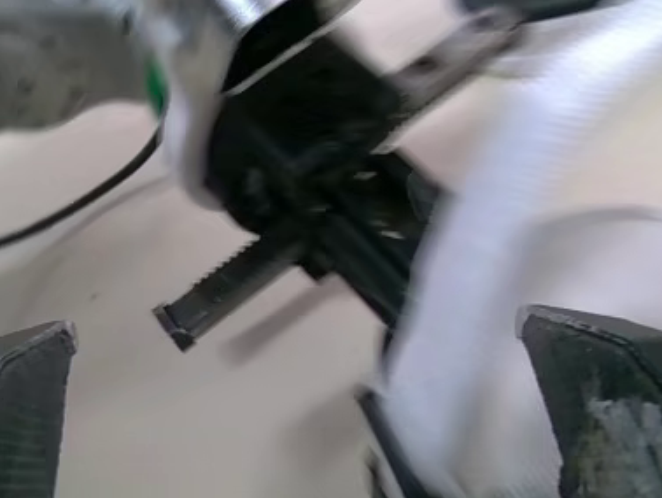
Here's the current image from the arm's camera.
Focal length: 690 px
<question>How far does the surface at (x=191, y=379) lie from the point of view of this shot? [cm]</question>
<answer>about 21.5cm</answer>
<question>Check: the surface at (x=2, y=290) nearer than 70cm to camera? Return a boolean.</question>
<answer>true</answer>
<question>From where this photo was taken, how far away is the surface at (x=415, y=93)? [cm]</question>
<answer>about 17.3cm</answer>
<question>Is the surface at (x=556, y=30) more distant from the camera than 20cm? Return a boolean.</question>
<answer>true</answer>
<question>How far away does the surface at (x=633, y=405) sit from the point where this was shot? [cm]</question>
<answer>about 7.8cm</answer>
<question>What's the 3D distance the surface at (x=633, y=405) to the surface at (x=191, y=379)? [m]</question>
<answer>about 0.160m</answer>
